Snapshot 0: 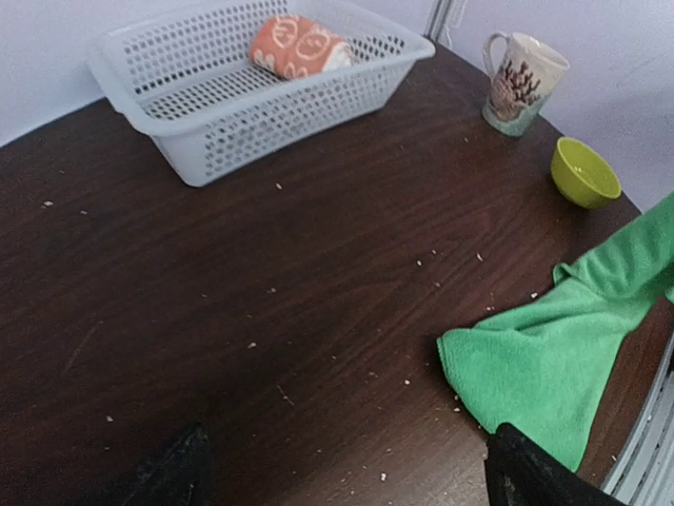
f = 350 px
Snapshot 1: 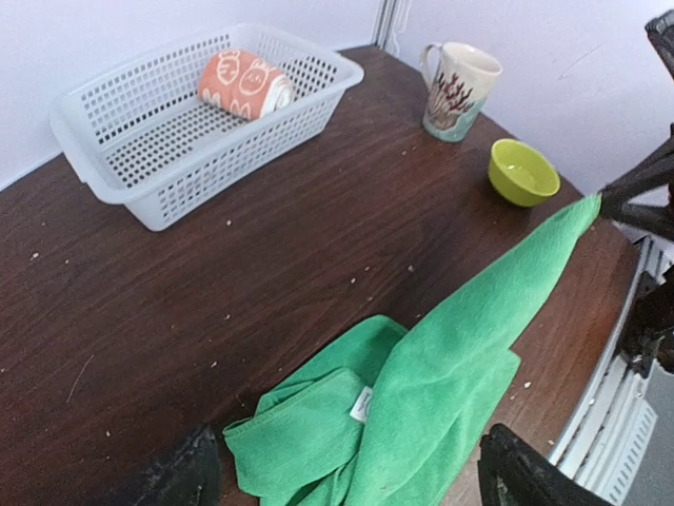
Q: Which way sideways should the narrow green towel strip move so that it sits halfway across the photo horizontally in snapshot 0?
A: Left
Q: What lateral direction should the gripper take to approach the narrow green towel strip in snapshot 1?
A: Right
